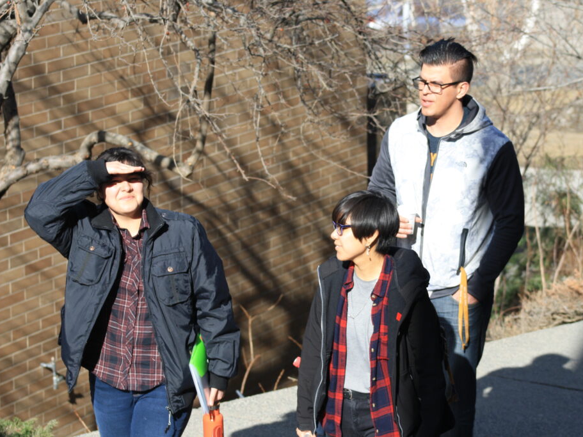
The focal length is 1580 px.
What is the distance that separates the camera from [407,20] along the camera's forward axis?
14.5 m

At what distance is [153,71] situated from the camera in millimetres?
12929

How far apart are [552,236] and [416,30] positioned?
10.1m

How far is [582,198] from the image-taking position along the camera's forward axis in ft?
76.1

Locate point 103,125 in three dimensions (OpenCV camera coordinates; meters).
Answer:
(-1.45, -0.72, 12.25)

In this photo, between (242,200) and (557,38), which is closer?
(242,200)

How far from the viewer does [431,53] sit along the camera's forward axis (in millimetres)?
6969

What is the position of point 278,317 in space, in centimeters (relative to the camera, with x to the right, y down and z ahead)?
(-13, 99, 1582)

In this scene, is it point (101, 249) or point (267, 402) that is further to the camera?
point (267, 402)

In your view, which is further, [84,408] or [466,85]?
[84,408]

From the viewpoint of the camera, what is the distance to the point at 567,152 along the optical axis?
102 ft

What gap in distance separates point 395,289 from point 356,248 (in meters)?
0.22

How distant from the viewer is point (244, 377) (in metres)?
13.9

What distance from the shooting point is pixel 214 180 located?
1415 centimetres

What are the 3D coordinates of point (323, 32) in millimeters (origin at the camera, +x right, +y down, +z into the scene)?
(269, -1563, 13241)

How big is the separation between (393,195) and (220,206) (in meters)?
6.71

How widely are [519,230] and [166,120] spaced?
22.0 ft

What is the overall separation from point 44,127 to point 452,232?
199 inches

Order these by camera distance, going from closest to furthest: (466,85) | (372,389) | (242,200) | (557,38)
(372,389)
(466,85)
(242,200)
(557,38)

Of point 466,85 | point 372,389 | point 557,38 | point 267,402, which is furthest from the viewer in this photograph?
point 557,38

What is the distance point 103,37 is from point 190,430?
3365mm

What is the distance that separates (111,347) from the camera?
631 centimetres

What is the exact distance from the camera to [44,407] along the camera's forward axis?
11777mm
